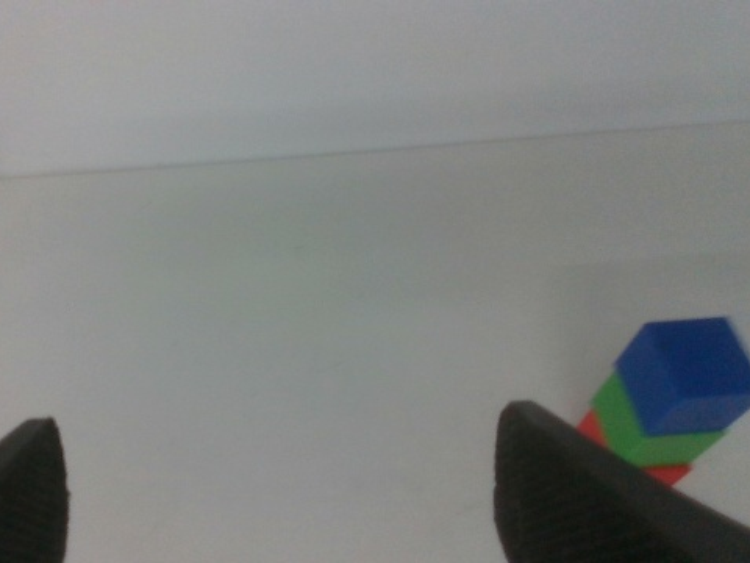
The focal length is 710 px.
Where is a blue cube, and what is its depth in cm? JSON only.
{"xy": [686, 368], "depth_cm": 39.4}
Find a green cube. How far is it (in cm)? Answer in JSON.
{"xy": [647, 451], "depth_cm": 43.4}
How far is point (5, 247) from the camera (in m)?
0.674
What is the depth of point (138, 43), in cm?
59.5
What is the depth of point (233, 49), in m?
0.607
